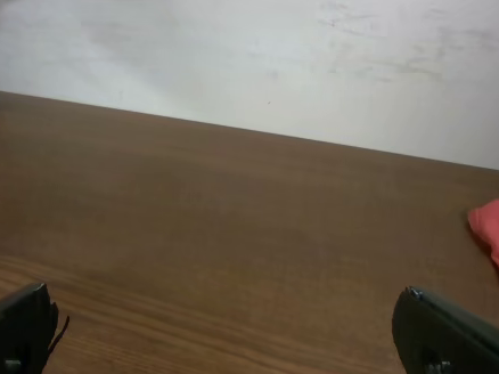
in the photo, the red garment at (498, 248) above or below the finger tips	Above
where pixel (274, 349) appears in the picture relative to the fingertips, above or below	Below
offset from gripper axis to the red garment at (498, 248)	Right 27.6 centimetres; down 15.6 centimetres
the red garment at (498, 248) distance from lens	36.9 centimetres
